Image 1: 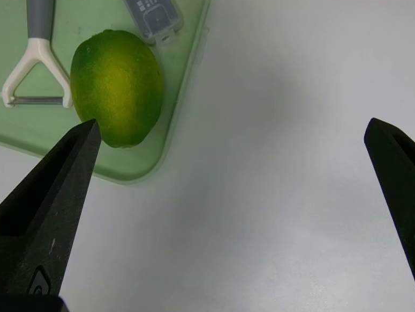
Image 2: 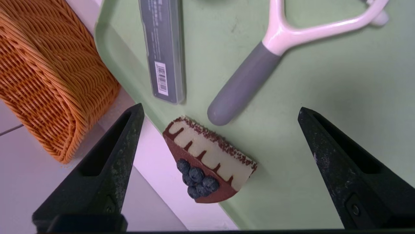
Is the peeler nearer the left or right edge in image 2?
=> right
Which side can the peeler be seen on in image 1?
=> left
